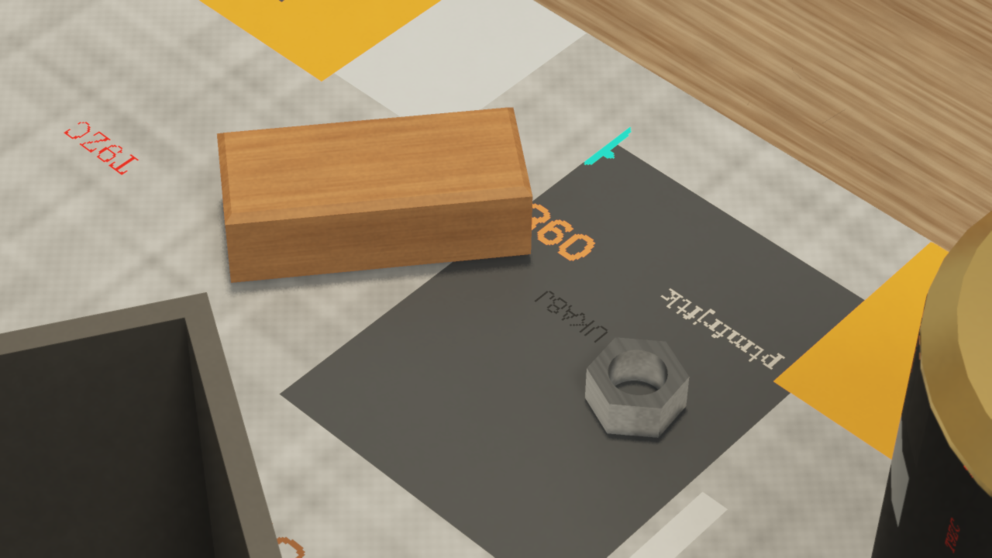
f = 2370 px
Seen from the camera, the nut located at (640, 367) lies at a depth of 434 millimetres.
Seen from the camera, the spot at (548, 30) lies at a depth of 504 millimetres.
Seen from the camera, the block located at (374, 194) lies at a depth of 443 millimetres.
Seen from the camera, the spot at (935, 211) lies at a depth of 1793 millimetres.
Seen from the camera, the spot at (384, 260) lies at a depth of 452 millimetres.
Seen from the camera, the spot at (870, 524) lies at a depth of 415 millimetres.
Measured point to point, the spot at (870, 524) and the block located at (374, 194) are 110 millimetres apart.
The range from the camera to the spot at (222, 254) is 458 millimetres.
